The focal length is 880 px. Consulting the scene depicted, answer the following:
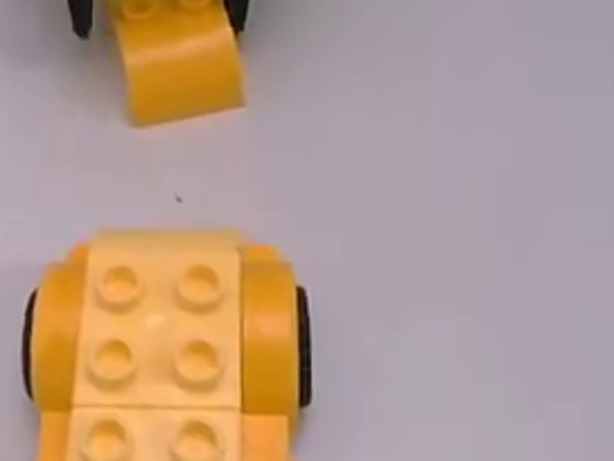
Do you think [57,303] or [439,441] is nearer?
[57,303]

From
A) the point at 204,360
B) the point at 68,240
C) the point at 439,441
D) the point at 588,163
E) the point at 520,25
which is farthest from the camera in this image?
the point at 520,25

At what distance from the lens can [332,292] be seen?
0.730 ft

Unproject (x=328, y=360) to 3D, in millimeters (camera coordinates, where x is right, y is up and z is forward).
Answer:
(4, -30, 213)

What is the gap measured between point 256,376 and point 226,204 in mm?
69

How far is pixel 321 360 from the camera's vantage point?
0.213 m

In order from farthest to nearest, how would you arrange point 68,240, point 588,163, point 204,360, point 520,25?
point 520,25 > point 588,163 > point 68,240 > point 204,360

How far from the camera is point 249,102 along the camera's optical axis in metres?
0.253

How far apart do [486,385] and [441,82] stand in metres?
0.092

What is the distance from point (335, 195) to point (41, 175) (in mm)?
80

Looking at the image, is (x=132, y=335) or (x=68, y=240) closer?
(x=132, y=335)

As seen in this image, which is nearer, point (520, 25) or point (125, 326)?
point (125, 326)

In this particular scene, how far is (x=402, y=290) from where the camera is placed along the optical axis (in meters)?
0.224

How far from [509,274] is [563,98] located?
0.204 feet

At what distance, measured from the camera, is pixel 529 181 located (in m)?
0.245

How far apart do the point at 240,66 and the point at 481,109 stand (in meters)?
0.069

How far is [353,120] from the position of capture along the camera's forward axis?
0.252m

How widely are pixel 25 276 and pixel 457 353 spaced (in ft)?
0.352

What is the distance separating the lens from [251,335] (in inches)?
6.94

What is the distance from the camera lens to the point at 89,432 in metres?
0.156

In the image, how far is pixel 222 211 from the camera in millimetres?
233

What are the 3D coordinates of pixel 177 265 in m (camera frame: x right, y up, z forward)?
(-0.026, -0.007, 0.177)

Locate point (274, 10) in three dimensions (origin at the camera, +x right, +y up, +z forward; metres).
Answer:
(-0.011, 0.069, 0.274)
